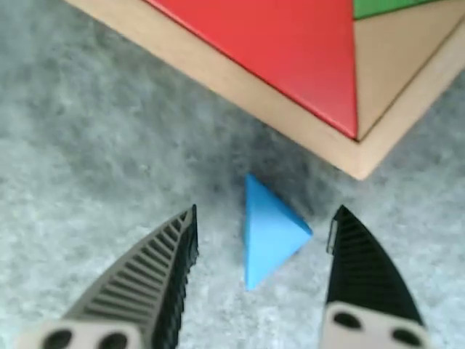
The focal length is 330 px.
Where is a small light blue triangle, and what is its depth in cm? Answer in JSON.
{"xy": [270, 231], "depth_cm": 11.7}
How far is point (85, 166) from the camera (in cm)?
10.9
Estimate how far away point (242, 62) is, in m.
0.088
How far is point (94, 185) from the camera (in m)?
0.112
